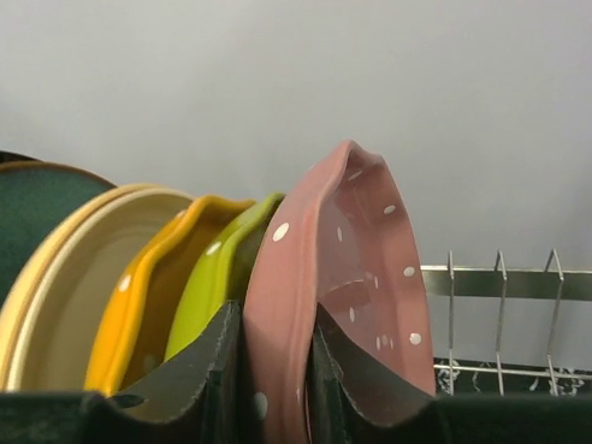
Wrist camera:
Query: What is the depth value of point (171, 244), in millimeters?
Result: It's 182 millimeters away.
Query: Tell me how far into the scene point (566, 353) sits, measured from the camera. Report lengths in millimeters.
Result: The depth is 609 millimeters.
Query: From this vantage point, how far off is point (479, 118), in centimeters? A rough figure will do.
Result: I'd estimate 42 centimeters.
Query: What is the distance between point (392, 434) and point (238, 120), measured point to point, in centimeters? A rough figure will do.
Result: About 45 centimeters apart.
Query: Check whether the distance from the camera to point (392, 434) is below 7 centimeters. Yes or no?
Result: Yes.
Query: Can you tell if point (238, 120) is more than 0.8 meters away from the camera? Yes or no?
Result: No.
